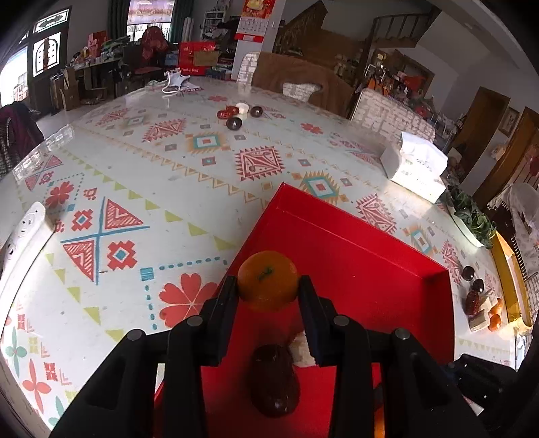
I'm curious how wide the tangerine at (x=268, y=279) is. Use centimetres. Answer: From the image, the width of the tangerine at (x=268, y=279) is estimated at 3 centimeters.
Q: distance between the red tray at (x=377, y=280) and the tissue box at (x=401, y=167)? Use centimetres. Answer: In the real scene, the red tray at (x=377, y=280) and the tissue box at (x=401, y=167) are separated by 25 centimeters, point to point.
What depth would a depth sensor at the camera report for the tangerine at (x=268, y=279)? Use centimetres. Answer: The tangerine at (x=268, y=279) is at a depth of 10 centimeters.
